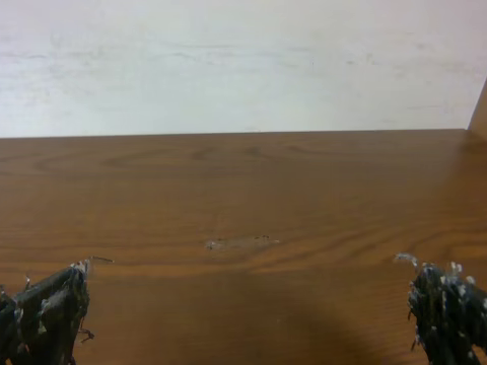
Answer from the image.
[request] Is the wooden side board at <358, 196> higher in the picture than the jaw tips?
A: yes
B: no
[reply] A
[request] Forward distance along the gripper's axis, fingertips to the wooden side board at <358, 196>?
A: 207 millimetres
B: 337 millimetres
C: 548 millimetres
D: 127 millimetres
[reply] B
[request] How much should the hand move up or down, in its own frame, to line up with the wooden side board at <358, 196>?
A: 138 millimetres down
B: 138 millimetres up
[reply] A
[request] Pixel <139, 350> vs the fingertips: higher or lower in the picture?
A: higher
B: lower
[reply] B
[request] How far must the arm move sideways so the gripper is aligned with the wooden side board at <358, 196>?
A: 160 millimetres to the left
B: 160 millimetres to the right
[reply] B
